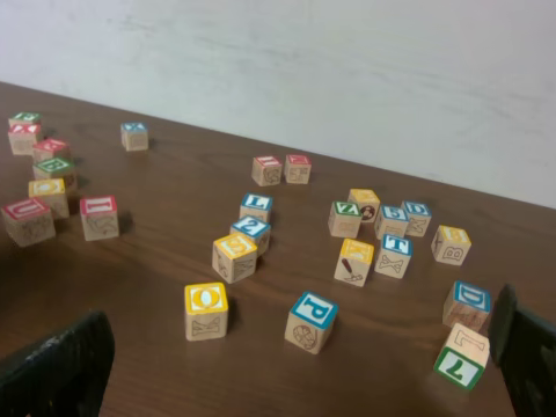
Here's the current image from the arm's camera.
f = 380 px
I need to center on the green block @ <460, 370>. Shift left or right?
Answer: right
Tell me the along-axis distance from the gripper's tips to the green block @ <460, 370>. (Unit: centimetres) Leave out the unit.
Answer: 13.6
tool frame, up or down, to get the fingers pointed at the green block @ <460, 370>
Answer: down
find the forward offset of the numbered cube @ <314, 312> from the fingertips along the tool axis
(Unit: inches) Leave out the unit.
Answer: 6.0
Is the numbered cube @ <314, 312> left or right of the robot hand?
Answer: right
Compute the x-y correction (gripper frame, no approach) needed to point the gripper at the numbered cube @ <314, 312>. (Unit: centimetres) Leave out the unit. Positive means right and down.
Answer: 1.1, 11.8
